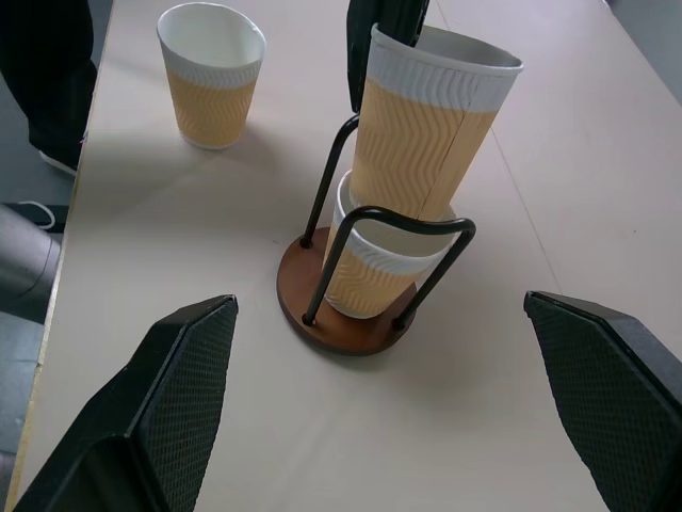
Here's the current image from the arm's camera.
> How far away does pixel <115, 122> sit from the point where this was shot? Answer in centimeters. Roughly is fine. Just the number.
34
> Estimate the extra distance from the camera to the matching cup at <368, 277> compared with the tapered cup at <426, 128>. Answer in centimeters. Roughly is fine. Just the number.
6
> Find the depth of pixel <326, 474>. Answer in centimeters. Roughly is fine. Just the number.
25
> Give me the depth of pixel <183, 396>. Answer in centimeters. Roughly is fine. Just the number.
7
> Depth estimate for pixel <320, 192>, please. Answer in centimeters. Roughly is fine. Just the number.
27
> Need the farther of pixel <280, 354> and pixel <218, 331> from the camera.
pixel <280, 354>
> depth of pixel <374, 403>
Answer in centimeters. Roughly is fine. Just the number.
28
